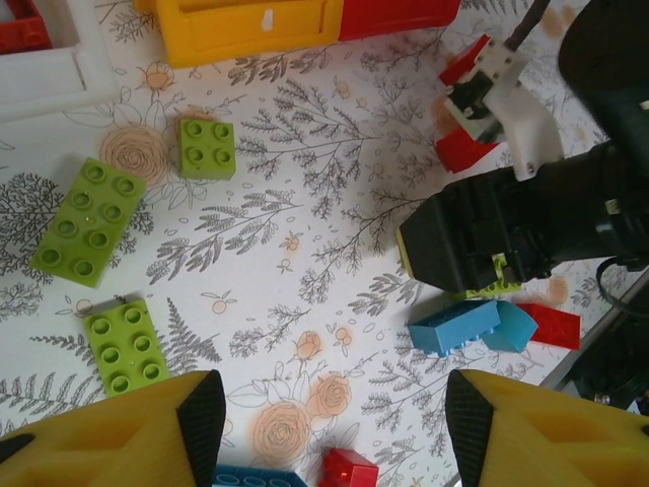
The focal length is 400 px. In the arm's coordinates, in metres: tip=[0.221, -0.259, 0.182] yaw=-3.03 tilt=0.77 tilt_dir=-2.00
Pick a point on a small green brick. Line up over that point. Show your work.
Small green brick: pixel (86, 228)
Where the gripper would land: (212, 348)
Error right in the picture: about -0.071 m
Error up in the picture: about 0.064 m
Picture right, in the arm's axes = (cos(yaw), sin(yaw)) = (cos(-3.03), sin(-3.03)) = (-0.994, -0.111)
Picture up, in the arm's axes = (-sin(yaw), cos(yaw)) = (0.111, -0.994)
Move = error right * picture right + error up * picture up = -0.071 * (-0.994, -0.111) + 0.064 * (0.111, -0.994) = (0.078, -0.056) m
New position = tip + move = (0.221, -0.259) + (0.078, -0.056) = (0.299, -0.315) m
Distance to move = sqrt(0.078^2 + (-0.056)^2) = 0.096 m
Already lined up (within 0.02 m)? 0.096 >= 0.02, so no
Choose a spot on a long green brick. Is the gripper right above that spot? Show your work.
Long green brick: pixel (125, 345)
Where the gripper would land: (212, 348)
Error right in the picture: about -0.049 m
Error up in the picture: about 0.003 m
Picture right, in the arm's axes = (cos(yaw), sin(yaw)) = (cos(-3.03), sin(-3.03)) = (-0.994, -0.111)
Picture up, in the arm's axes = (-sin(yaw), cos(yaw)) = (0.111, -0.994)
Move = error right * picture right + error up * picture up = -0.049 * (-0.994, -0.111) + 0.003 * (0.111, -0.994) = (0.049, 0.002) m
New position = tip + move = (0.221, -0.259) + (0.049, 0.002) = (0.270, -0.257) m
Distance to move = sqrt(0.049^2 + 0.002^2) = 0.049 m
Lined up (within 0.02 m)? 0.049 >= 0.02, so no
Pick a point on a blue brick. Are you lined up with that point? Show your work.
Blue brick: pixel (510, 337)
Where the gripper would land: (212, 348)
Error right in the picture: about 0.224 m
Error up in the picture: about 0.000 m
Picture right, in the arm's axes = (cos(yaw), sin(yaw)) = (cos(-3.03), sin(-3.03)) = (-0.994, -0.111)
Picture up, in the arm's axes = (-sin(yaw), cos(yaw)) = (0.111, -0.994)
Move = error right * picture right + error up * picture up = 0.224 * (-0.994, -0.111) + 0.000 * (0.111, -0.994) = (-0.223, -0.025) m
New position = tip + move = (0.221, -0.259) + (-0.223, -0.025) = (-0.002, -0.284) m
Distance to move = sqrt((-0.223)^2 + (-0.025)^2) = 0.224 m
Lined up (within 0.02 m)? 0.224 >= 0.02, so no
